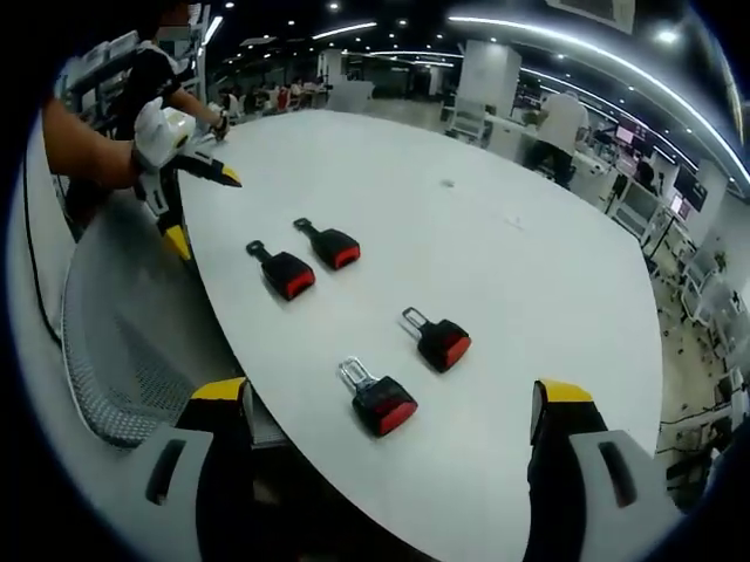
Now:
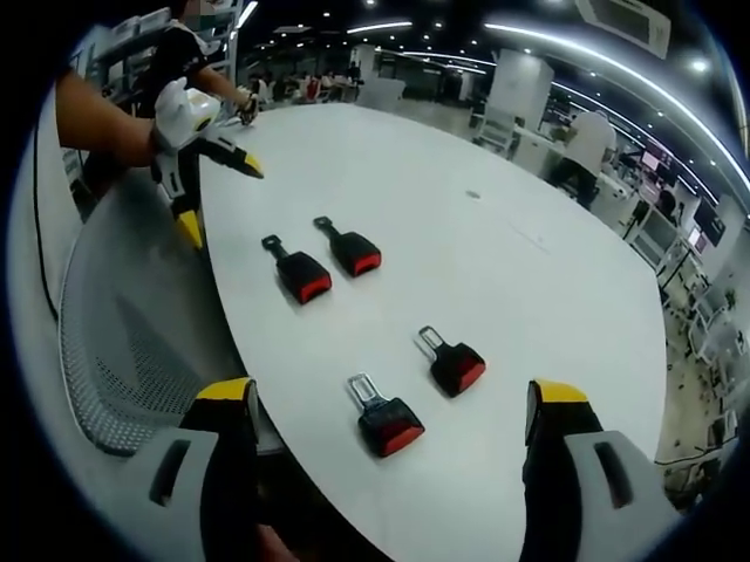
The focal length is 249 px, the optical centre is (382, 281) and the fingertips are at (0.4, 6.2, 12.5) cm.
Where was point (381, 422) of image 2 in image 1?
[374, 402]
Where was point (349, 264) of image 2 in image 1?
[330, 258]
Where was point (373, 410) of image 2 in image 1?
[365, 391]
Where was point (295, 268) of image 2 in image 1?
[280, 268]
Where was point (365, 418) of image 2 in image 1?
[358, 399]
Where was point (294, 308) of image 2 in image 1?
[281, 305]
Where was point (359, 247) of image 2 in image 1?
[338, 242]
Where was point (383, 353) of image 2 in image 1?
[370, 336]
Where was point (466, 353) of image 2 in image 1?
[450, 328]
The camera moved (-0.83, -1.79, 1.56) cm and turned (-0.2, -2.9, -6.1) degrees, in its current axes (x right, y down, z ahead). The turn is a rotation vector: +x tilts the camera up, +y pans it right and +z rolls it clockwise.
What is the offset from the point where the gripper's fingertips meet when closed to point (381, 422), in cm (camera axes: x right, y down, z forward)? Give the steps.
Match in image 1: (374, 402)
Lens distortion: too large to triangulate
Depth ≈ 20.5 cm
Right of the camera ≈ -0.1 cm
Down from the camera ≈ 13.2 cm
From the fingertips = (right, down, depth) - fingertips = (-0.1, 13.2, 20.5) - (0.4, 6.2, 12.5) = (-0.5, 7.0, 8.0) cm
Would the fingertips close on that exact spot? no
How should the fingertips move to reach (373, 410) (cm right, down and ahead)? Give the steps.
Match in image 1: (365, 391)
Lens distortion: too large to triangulate
Depth ≈ 21.6 cm
Right of the camera ≈ -0.9 cm
Down from the camera ≈ 12.4 cm
From the fingertips = (right, down, depth) - fingertips = (-0.9, 12.4, 21.6) - (0.4, 6.2, 12.5) = (-1.3, 6.2, 9.1) cm
Would the fingertips close on that exact spot? no
